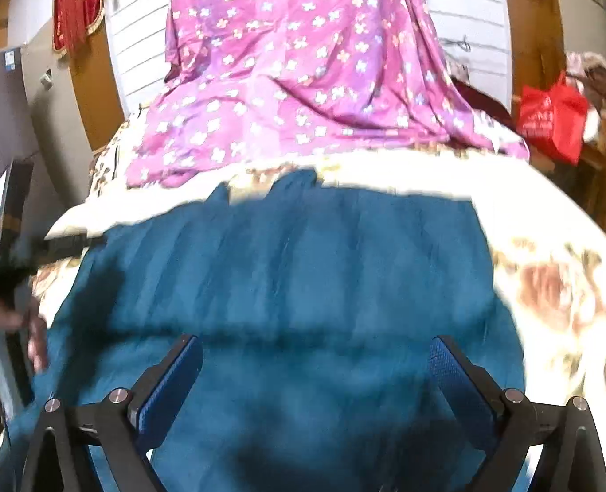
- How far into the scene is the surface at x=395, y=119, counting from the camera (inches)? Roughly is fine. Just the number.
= 31
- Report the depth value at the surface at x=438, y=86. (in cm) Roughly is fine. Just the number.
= 70
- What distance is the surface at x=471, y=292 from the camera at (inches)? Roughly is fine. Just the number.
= 7
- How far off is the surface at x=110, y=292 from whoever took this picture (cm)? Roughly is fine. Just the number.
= 26
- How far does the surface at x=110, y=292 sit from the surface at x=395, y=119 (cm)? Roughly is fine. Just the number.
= 87
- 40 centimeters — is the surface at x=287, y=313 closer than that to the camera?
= Yes
